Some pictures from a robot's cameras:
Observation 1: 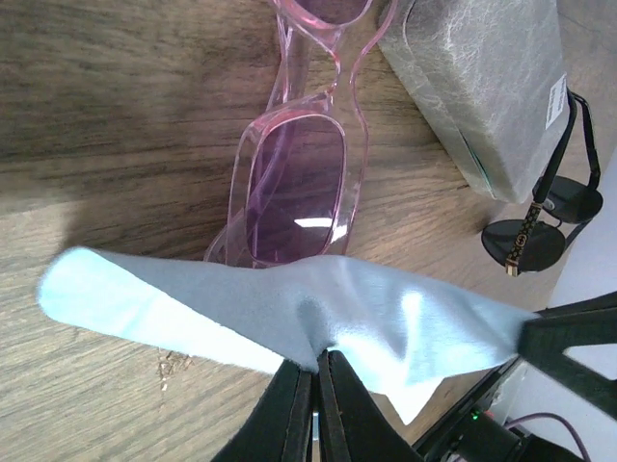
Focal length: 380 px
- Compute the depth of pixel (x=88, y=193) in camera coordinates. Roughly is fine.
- 102 mm.
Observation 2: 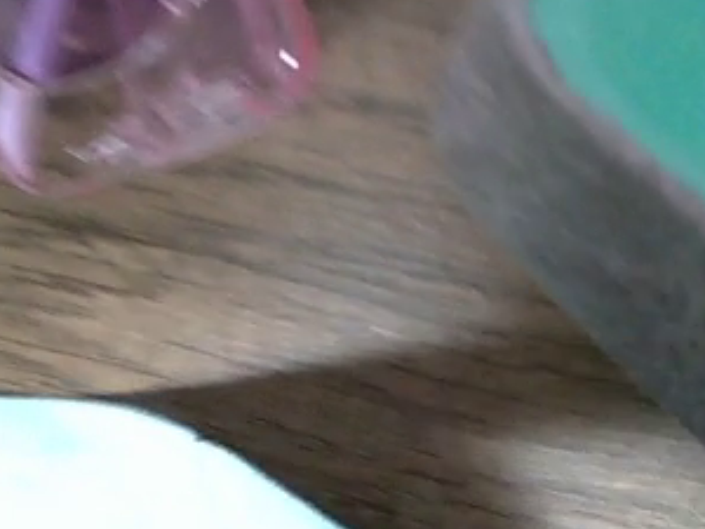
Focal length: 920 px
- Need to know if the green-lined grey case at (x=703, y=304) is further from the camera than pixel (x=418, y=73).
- No.
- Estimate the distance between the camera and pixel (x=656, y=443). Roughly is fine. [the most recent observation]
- 108 mm.
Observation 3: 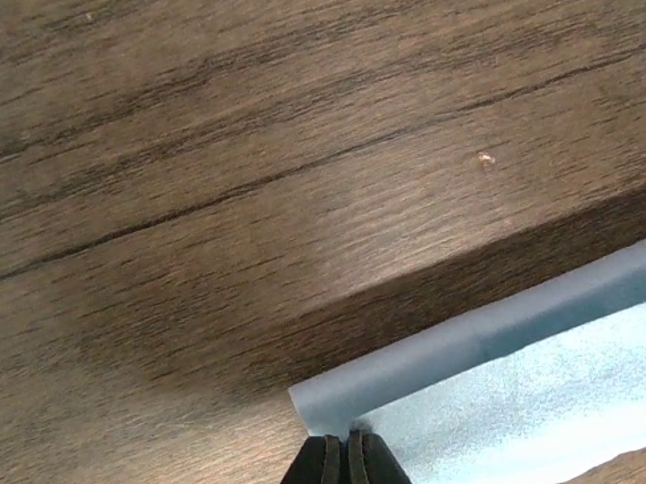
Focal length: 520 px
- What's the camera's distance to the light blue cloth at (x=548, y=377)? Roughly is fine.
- 107 mm.
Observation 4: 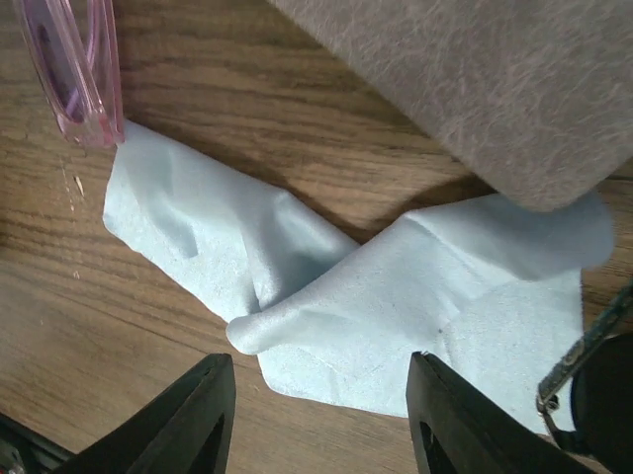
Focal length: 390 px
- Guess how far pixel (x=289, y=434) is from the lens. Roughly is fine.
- 210 mm.
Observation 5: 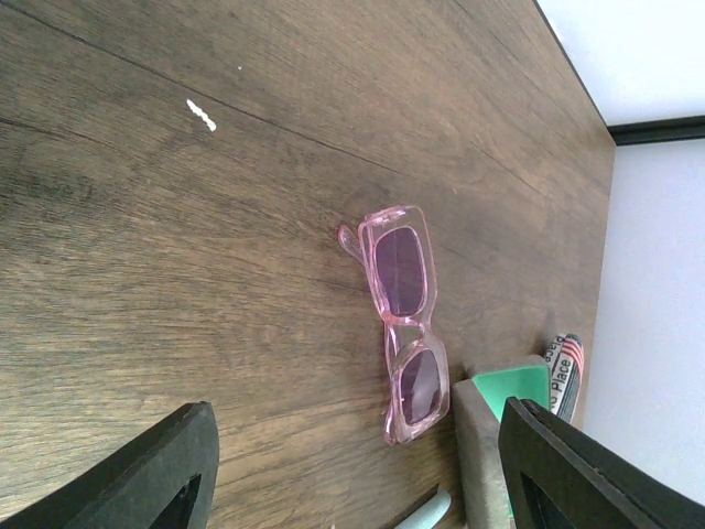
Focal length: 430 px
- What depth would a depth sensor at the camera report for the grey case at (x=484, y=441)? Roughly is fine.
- 278 mm.
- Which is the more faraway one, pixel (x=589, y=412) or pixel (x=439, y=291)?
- Pixel (x=589, y=412).
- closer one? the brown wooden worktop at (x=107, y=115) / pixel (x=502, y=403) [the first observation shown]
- The brown wooden worktop at (x=107, y=115).
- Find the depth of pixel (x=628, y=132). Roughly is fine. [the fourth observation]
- 77 mm.
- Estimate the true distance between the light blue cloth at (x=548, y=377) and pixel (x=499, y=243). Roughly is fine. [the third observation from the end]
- 30 mm.
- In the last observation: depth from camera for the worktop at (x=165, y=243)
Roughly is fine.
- 163 mm.
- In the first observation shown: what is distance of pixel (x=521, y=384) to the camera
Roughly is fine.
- 713 mm.
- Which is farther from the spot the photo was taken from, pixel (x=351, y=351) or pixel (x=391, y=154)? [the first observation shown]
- Pixel (x=391, y=154).
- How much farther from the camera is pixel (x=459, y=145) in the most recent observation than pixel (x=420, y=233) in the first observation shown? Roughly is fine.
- 90 mm.
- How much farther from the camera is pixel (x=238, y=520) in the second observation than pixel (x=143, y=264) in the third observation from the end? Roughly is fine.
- 23 mm.
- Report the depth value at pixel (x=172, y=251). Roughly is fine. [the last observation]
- 165 mm.
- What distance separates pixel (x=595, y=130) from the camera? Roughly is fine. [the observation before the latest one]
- 79 mm.
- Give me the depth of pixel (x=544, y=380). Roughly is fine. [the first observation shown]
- 692 mm.
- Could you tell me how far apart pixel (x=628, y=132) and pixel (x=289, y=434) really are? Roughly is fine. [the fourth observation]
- 201 mm.
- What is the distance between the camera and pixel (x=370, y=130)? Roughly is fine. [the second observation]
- 108 mm.
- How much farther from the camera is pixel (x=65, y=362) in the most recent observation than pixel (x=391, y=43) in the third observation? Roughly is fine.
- 42 mm.
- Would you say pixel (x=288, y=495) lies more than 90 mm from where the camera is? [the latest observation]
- Yes.
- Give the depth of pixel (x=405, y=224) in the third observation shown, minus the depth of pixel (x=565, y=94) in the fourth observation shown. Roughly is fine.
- 29 mm.
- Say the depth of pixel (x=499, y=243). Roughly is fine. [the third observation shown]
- 112 mm.
